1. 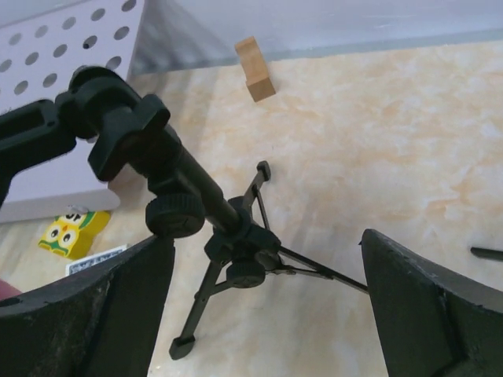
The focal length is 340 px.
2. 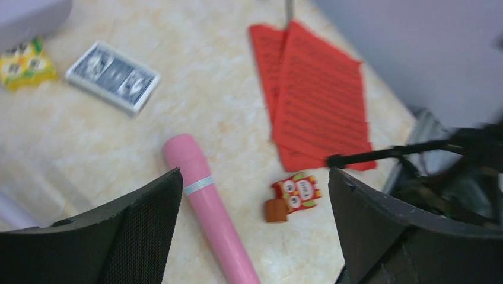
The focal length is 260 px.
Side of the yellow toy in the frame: left.
